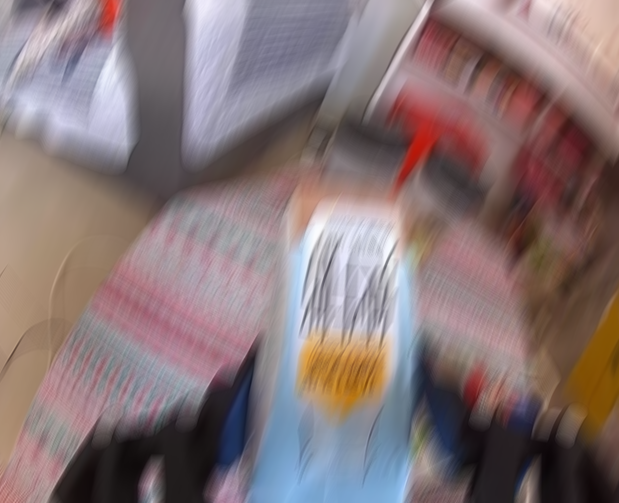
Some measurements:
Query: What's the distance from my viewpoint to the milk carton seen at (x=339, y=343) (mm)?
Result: around 92 millimetres
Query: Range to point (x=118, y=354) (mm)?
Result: around 253 millimetres
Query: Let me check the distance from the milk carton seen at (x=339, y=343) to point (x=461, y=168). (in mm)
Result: around 333 millimetres
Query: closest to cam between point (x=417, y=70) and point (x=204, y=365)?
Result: point (x=204, y=365)
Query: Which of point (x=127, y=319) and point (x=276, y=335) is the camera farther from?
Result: point (x=127, y=319)
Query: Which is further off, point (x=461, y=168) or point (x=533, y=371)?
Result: point (x=533, y=371)
